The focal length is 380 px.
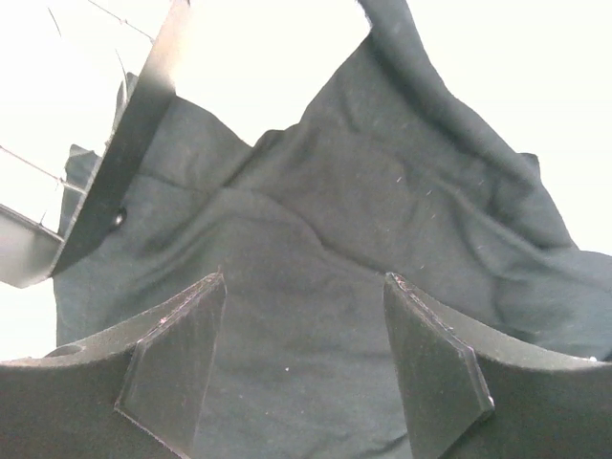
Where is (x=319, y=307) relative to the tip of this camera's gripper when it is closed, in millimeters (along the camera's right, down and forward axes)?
(10, 27, 89)

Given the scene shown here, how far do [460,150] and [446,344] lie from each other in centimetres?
14.5

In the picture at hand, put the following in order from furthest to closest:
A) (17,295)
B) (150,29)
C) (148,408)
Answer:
(17,295), (150,29), (148,408)

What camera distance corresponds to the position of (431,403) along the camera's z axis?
0.310 ft

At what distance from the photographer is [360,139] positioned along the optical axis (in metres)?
0.21

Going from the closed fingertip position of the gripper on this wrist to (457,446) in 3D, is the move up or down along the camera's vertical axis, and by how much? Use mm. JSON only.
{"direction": "down", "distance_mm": 26}

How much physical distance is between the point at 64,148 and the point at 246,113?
113mm

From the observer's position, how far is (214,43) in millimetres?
203

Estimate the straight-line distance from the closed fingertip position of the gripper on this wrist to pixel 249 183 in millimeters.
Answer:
83

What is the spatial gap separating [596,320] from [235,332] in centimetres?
20.3

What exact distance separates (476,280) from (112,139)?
205mm

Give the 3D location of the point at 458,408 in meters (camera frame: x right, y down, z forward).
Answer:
(0.032, 0.037, 0.079)

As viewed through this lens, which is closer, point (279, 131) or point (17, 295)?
point (279, 131)

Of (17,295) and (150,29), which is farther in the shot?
(17,295)

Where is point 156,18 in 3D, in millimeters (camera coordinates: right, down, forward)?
(-81, -116, 201)

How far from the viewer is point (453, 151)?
204 mm

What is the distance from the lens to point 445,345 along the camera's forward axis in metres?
0.09

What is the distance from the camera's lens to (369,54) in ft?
0.66

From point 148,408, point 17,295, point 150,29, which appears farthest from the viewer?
point 17,295

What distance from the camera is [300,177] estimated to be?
213mm

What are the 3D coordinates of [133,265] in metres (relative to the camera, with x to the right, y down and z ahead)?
(-0.109, 0.020, 0.234)

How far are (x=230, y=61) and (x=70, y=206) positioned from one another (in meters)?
0.13

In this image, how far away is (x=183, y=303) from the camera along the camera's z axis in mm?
108

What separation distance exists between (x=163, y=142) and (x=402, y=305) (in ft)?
0.54

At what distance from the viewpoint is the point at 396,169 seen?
0.687 ft

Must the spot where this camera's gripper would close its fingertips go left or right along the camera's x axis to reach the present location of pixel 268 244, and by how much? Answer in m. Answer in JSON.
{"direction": "left", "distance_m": 0.022}

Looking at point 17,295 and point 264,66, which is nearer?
point 264,66
